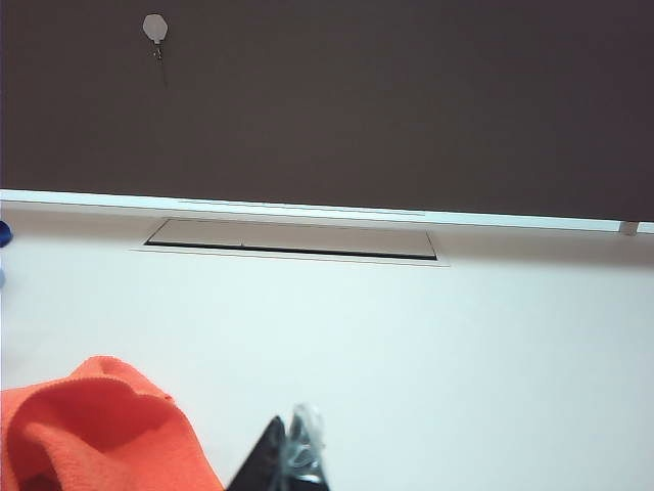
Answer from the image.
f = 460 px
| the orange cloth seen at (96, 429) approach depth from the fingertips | 11.2 cm. |
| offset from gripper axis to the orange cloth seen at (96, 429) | Left: 13.2 cm, down: 15.4 cm. |
